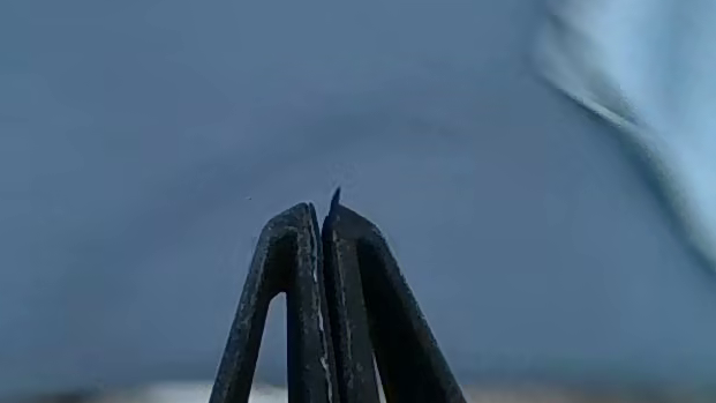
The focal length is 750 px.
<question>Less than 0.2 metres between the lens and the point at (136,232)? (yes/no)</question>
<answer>no</answer>
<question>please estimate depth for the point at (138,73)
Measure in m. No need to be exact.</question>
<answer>About 0.43 metres.</answer>
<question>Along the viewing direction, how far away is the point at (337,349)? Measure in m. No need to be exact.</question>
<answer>About 0.10 metres from the camera.</answer>
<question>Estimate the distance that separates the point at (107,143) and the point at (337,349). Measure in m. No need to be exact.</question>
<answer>approx 0.35 metres</answer>
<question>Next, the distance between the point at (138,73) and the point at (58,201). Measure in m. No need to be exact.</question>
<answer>roughly 0.09 metres</answer>
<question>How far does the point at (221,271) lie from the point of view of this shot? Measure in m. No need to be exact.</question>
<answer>The depth is 0.45 metres.</answer>
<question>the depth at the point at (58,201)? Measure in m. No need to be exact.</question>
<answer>0.39 metres.</answer>
